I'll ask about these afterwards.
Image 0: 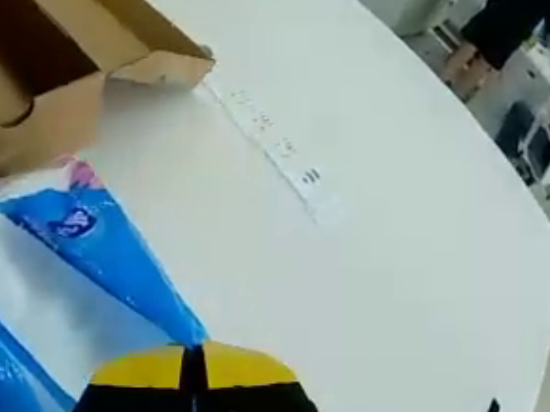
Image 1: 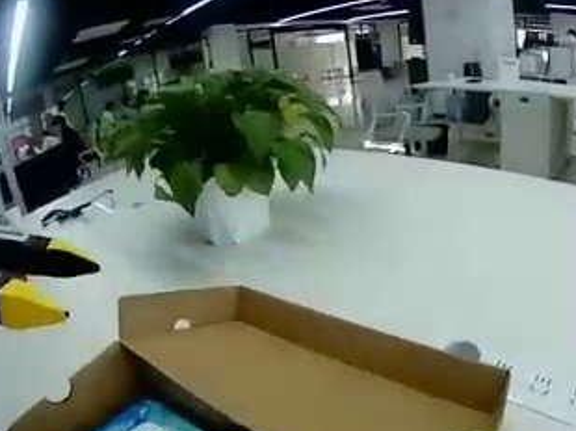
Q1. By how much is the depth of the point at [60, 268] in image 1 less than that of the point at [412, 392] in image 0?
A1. 84mm.

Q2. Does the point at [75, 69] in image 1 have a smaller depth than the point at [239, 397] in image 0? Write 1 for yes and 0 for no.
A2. 0

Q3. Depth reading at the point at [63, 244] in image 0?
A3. About 121mm.

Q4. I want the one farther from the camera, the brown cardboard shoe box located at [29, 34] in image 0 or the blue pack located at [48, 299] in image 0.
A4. The brown cardboard shoe box.

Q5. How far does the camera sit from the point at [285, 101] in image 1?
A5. About 585mm.

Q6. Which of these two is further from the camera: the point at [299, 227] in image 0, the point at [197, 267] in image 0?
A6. The point at [299, 227] in image 0.

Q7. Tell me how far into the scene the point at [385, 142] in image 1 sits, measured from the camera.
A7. About 2966mm.

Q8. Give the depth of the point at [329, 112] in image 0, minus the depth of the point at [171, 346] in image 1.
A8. 201mm.

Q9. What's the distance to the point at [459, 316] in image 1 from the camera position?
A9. About 390mm.

